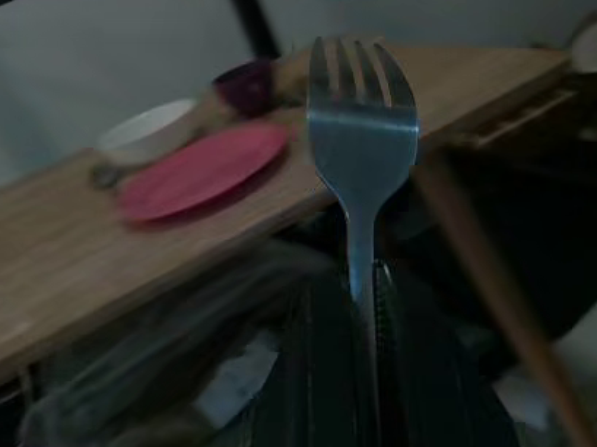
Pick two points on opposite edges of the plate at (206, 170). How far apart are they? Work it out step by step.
Physical size: about 20.6 cm
Endpoints: (123, 212), (285, 131)
Apparent size = sqrt((285 - 123)^2 + (212 - 131)^2) = 181 px
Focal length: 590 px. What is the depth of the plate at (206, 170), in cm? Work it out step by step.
Distance from the camera = focal length * physical size / apparent size = 590 * 20.6 / 181 = 67.1 cm
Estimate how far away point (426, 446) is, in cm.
6.9
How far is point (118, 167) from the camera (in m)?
0.84
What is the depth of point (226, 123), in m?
0.88
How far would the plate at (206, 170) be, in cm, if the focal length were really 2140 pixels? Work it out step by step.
Distance from the camera = focal length * physical size / apparent size = 2140 * 20.6 / 181 = 243.6 cm
